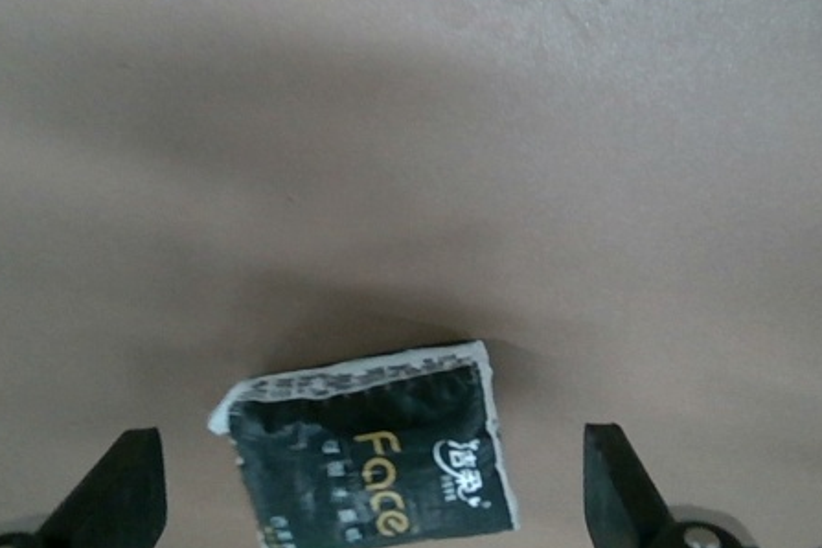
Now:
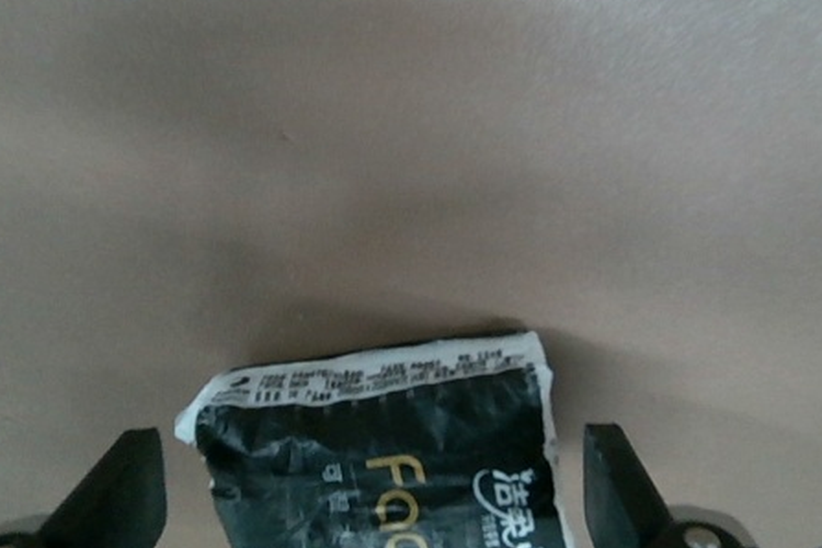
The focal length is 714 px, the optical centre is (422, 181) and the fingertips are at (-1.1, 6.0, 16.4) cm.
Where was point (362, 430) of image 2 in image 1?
[352, 415]
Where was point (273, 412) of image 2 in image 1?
[285, 404]
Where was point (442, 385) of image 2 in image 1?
[410, 380]
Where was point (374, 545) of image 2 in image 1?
[362, 501]
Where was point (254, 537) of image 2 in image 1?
[273, 500]
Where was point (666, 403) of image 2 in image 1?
[589, 396]
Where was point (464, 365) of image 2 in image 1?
[427, 365]
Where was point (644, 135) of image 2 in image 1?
[558, 191]
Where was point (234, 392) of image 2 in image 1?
[255, 391]
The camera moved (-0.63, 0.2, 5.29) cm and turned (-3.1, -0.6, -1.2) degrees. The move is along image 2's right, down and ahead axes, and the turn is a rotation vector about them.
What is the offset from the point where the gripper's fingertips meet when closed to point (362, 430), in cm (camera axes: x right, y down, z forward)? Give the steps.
Same point in image 1: (352, 415)
Lens distortion: small
With the camera's turn undone = (352, 415) rotated by (3.1, 0.6, 1.2) degrees = (356, 371)
Shift in y = 371 - 430 = -59 px
Pixels from centre = 371 - 181 = 190 px
Depth = (focal length * move down - pixels from centre * move ahead) / shift = (714 * 0.2 - 190 * 5.29) / (-59) = (142.8 - 1005.1) / (-59) = -862.3 / (-59) = 14.6 cm
Right of the camera = (x - centre x) * depth / focal length = (362 - 422) * 14.6 / 714 = -1.2 cm
Down from the camera = (y - centre y) * depth / focal length = (430 - 181) * 14.6 / 714 = 5.1 cm
From the fingertips = (right, down, depth) - fingertips = (-1.2, 5.1, 14.6) - (-1.1, 6.0, 16.4) = (-0.1, -0.9, -1.8) cm
Is that point where the fingertips would close? yes
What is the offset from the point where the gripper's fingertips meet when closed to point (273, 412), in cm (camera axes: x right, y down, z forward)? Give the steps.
Same point in image 1: (285, 404)
Lens distortion: small
With the camera's turn undone = (285, 404) rotated by (3.1, 0.6, 1.2) degrees = (291, 359)
Shift in y = 359 - 412 = -53 px
Pixels from centre = 359 - 181 = 178 px
Depth = (focal length * move down - pixels from centre * move ahead) / shift = (714 * 0.2 - 178 * 5.29) / (-53) = (142.8 - 941.62) / (-53) = -798.82 / (-53) = 15.1 cm
Right of the camera = (x - centre x) * depth / focal length = (273 - 422) * 15.1 / 714 = -3.2 cm
Down from the camera = (y - centre y) * depth / focal length = (412 - 181) * 15.1 / 714 = 4.9 cm
From the fingertips = (right, down, depth) - fingertips = (-3.2, 4.9, 15.1) - (-1.1, 6.0, 16.4) = (-2.1, -1.1, -1.3) cm
Is that point where the fingertips would close? maybe
